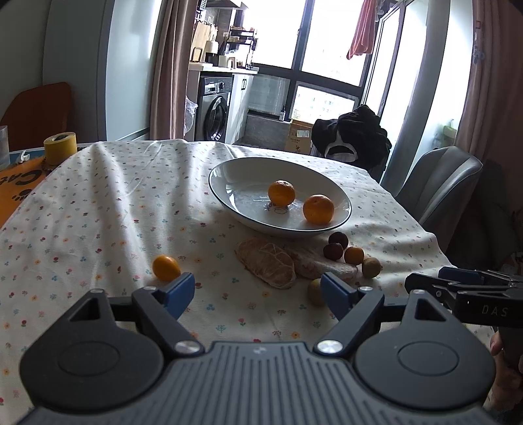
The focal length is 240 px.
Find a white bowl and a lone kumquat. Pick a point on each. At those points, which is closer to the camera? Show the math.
White bowl: pixel (235, 173), depth ≈ 38.2 cm
Lone kumquat: pixel (165, 268), depth ≈ 21.2 cm
Depths: 21.2 < 38.2
Closer to the camera: lone kumquat
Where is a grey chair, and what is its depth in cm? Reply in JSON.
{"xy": [438, 183], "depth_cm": 93.5}
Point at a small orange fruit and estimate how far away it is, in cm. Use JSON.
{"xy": [353, 254], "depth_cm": 27.5}
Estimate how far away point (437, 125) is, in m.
1.026
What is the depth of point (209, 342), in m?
0.176
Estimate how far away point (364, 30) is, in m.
1.427
